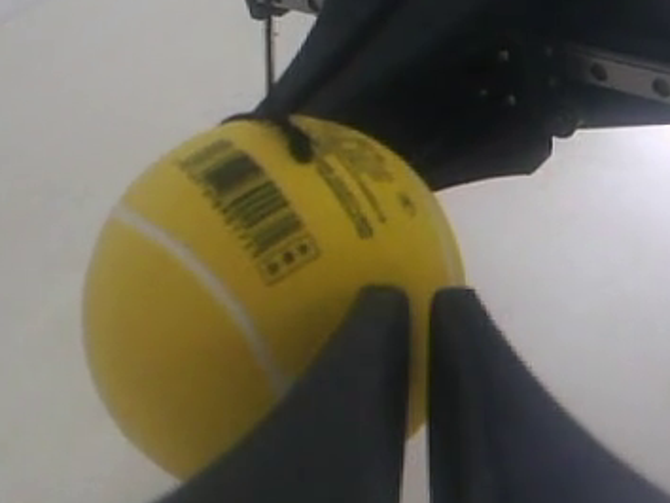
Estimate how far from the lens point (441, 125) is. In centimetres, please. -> 21.1 centimetres
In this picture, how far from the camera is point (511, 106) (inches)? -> 8.2 inches
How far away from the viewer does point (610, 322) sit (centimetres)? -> 39.2 centimetres
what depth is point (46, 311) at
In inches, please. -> 16.6 inches
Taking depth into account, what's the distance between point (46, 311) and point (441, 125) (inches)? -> 10.4 inches
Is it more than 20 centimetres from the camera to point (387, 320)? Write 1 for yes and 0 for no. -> 0
